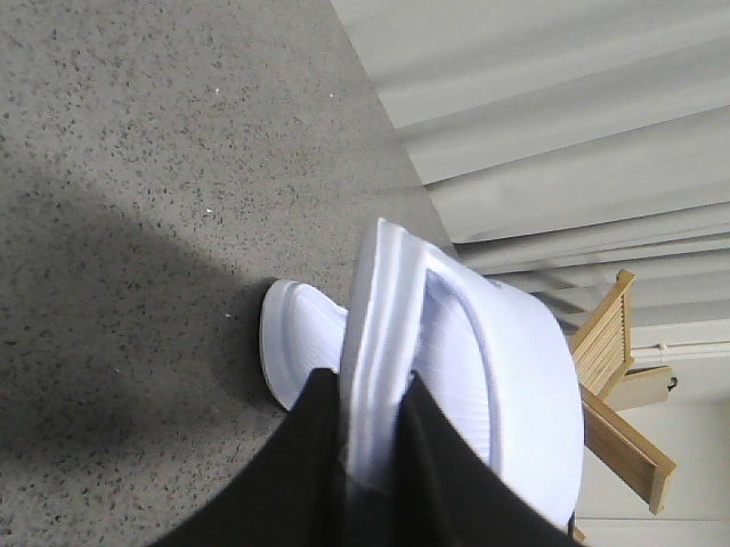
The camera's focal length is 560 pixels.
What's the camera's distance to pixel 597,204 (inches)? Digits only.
34.0
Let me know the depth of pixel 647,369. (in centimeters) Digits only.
149.9
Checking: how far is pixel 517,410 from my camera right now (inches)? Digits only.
4.8
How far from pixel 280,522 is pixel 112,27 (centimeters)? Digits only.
27.7
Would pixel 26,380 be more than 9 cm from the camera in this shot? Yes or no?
Yes
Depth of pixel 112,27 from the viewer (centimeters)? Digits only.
27.6
